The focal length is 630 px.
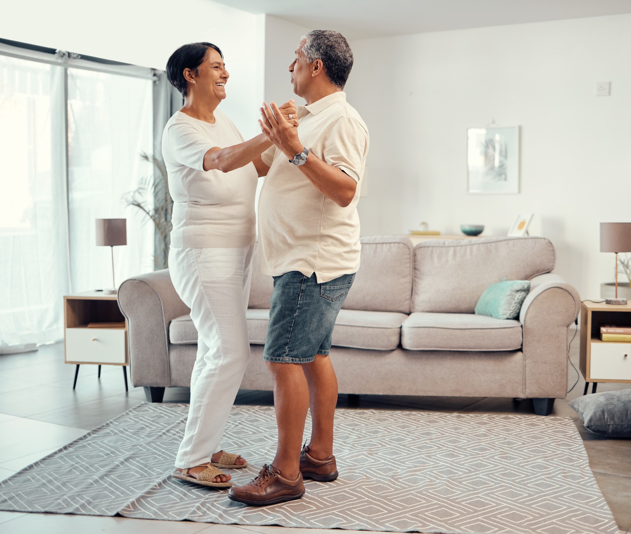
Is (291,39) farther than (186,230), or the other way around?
(291,39)

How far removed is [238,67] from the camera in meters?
5.91

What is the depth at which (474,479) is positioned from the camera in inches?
90.3

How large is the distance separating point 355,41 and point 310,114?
4.99 metres

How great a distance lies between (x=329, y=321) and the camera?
6.87 feet

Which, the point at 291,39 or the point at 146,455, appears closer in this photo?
the point at 146,455

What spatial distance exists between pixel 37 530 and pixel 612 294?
188 inches

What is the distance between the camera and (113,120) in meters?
5.59

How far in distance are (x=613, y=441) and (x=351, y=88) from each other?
480 centimetres

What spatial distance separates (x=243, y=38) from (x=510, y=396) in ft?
13.9

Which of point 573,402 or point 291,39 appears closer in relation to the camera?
point 573,402

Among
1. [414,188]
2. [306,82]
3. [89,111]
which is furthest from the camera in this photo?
[414,188]

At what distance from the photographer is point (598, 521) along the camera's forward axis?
197 centimetres

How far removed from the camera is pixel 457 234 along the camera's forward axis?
20.4 ft

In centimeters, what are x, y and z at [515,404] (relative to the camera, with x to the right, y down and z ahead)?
(104, 72, 331)

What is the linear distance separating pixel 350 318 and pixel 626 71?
13.4 feet

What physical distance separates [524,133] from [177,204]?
4672 mm

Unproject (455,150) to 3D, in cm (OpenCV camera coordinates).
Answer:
(140, -116, 629)

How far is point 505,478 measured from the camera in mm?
2301

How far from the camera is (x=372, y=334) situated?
314 centimetres

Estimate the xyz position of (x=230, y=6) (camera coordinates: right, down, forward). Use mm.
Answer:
(-724, -2231, 5406)

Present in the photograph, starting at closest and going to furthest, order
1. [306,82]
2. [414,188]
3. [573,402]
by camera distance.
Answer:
1. [306,82]
2. [573,402]
3. [414,188]

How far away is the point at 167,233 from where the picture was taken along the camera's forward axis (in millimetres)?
6020
